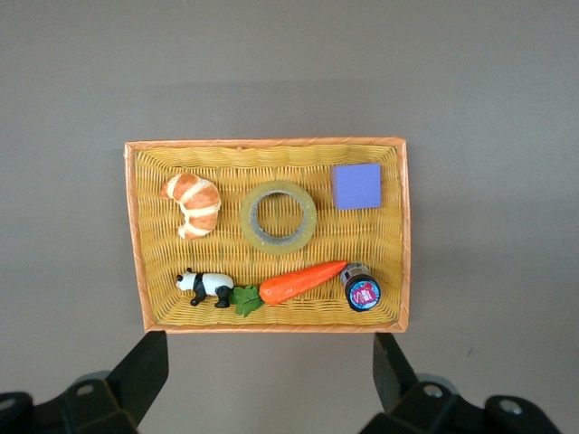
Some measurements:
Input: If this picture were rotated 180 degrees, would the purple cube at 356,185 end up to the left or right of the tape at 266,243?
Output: left
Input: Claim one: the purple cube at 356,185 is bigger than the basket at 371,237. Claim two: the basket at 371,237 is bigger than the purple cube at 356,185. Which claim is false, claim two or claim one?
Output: claim one
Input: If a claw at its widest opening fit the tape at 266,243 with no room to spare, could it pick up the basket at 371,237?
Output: no
